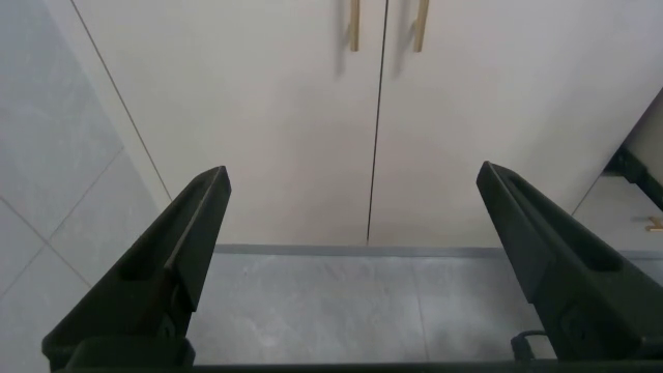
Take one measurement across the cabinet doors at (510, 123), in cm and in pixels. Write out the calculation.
Real size ≈ 40.4 cm
Edges: (380, 123), (636, 123)
Size in the image = 636 - 380 = 256 px
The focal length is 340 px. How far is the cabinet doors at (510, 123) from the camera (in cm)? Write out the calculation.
Distance = focal length · real size / size in the image = 340 · 40.4 / 256 = 53.7 cm
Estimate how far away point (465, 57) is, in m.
0.46
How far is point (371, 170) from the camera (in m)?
0.62
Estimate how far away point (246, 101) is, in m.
0.52
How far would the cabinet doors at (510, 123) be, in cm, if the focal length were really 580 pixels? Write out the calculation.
Distance = focal length · real size / size in the image = 580 · 40.4 / 256 = 91.5 cm
